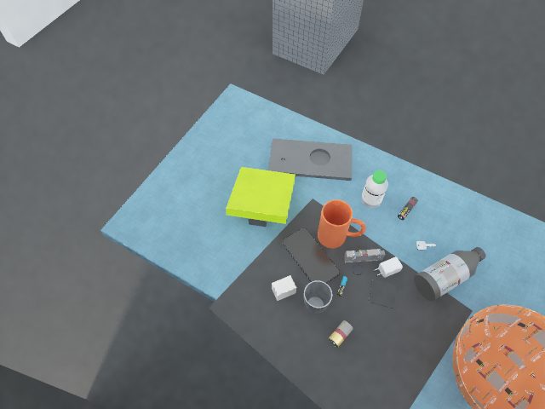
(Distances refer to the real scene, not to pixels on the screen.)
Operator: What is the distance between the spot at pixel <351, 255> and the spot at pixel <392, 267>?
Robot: 9.4 cm
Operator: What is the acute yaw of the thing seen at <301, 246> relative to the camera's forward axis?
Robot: 34°
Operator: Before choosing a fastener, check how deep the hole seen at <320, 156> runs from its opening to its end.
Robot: 1.1 cm
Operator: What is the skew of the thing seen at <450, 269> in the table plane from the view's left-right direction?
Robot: 31°
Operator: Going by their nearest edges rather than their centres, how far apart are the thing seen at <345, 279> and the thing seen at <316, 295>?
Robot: 3.2 cm
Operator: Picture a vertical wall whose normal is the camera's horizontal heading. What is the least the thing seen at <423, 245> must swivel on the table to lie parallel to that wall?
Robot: 1°
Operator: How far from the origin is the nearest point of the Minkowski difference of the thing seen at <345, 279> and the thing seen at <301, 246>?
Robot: 1.0 cm
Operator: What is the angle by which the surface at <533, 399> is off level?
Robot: 51°
